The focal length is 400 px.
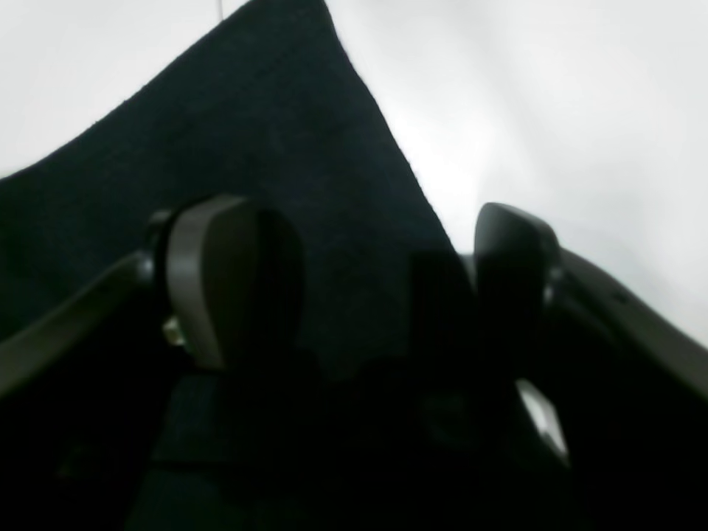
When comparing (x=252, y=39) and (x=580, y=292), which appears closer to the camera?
(x=580, y=292)

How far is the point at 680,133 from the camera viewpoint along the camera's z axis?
10.7 cm

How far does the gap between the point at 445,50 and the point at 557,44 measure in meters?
0.03

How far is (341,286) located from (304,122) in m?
0.06

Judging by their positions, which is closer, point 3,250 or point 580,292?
point 580,292

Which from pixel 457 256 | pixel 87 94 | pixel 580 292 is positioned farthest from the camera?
pixel 87 94

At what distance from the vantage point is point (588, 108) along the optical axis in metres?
0.11

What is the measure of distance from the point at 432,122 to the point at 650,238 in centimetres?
6.9

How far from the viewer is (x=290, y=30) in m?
0.13

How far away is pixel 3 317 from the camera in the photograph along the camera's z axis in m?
0.14

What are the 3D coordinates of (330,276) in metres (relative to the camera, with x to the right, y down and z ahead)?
(-0.006, 0.003, 0.109)

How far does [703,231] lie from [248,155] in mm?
131

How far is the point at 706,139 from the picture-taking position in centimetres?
10.6

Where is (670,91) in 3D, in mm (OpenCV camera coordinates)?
(86, -47, 107)

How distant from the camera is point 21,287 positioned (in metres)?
0.13

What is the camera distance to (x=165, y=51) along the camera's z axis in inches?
5.49

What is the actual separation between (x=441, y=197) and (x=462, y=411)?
0.199 ft

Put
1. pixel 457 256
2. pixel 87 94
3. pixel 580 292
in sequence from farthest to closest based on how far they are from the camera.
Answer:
pixel 87 94, pixel 457 256, pixel 580 292

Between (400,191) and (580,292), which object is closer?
(580,292)

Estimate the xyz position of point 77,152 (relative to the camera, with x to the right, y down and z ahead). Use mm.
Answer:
(-91, -37, 134)

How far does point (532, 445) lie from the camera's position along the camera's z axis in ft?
0.32

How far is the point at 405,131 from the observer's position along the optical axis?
123mm

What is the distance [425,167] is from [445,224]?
0.02m
